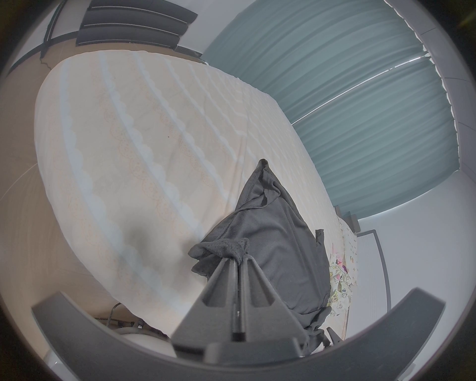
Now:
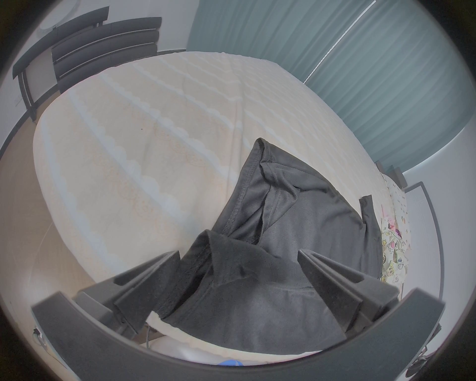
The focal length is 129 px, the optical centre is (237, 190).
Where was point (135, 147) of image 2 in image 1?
[162, 153]
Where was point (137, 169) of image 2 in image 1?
[162, 174]
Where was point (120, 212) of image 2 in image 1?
[143, 209]
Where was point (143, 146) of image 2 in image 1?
[169, 154]
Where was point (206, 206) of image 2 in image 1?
[211, 219]
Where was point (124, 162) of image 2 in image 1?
[151, 163]
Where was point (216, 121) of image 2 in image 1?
[225, 150]
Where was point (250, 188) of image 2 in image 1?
[241, 211]
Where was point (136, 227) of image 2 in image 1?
[156, 225]
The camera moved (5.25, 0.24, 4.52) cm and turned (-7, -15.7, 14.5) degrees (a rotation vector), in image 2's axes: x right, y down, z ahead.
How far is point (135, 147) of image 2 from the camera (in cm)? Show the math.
In image 1: (162, 153)
Lens distortion: too large to triangulate
Estimated depth ~ 12.3 cm
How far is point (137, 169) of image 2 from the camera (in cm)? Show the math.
In image 1: (162, 174)
Lens distortion: too large to triangulate
Estimated depth ~ 11.6 cm
